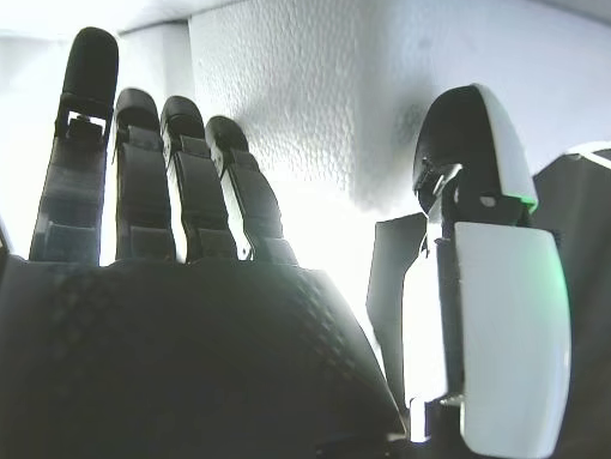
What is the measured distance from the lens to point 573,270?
0.91 meters

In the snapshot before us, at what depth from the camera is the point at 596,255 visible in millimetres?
886

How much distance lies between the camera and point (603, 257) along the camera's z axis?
0.88 m

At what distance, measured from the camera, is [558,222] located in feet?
2.99

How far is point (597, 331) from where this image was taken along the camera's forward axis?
0.91 meters

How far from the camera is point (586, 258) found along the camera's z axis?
0.90 meters

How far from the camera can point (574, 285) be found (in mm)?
916

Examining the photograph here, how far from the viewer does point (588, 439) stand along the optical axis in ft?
3.14

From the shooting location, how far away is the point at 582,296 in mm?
909
